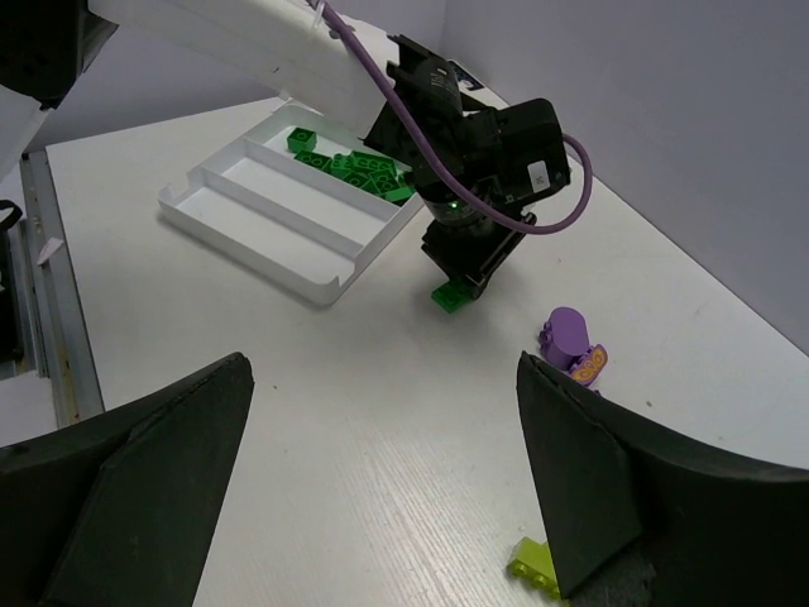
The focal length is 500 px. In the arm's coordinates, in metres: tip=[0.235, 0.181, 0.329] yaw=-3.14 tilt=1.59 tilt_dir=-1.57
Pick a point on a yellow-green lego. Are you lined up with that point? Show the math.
Yellow-green lego: pixel (532, 563)
Where the gripper would land if lowered straight down: (360, 589)
Error right in the image ≈ 0.132 m
Error up in the image ≈ 0.015 m
Image right, in the arm's axes = (cos(yaw), sin(yaw)) = (cos(-3.14), sin(-3.14)) = (-1.000, -0.002)
Image up, in the arm's axes = (-sin(yaw), cos(yaw)) = (0.002, -1.000)
Move = error right · image right + error up · image up = 0.132 · (-1.000, -0.002) + 0.015 · (0.002, -1.000) = (-0.132, -0.015) m
Target = tip + move = (0.235, 0.181) + (-0.132, -0.015) = (0.103, 0.166) m
Length of the move = √((-0.132)² + (-0.015)²) = 0.133 m
Lined up (within 0.02 m)? 0.133 ≥ 0.02, so no
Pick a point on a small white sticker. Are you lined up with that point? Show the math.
Small white sticker: pixel (540, 180)
Where the gripper would land if lowered straight down: (360, 589)
Error right in the image ≈ 0.119 m
Error up in the image ≈ 0.245 m
Image right, in the arm's axes = (cos(yaw), sin(yaw)) = (cos(-3.14), sin(-3.14)) = (-1.000, -0.002)
Image up, in the arm's axes = (-sin(yaw), cos(yaw)) = (0.002, -1.000)
Move = error right · image right + error up · image up = 0.119 · (-1.000, -0.002) + 0.245 · (0.002, -1.000) = (-0.119, -0.245) m
Target = tip + move = (0.235, 0.181) + (-0.119, -0.245) = (0.116, -0.064) m
Length of the move = √((-0.119)² + (-0.245)²) = 0.272 m
Lined up (within 0.02 m)? 0.272 ≥ 0.02, so no
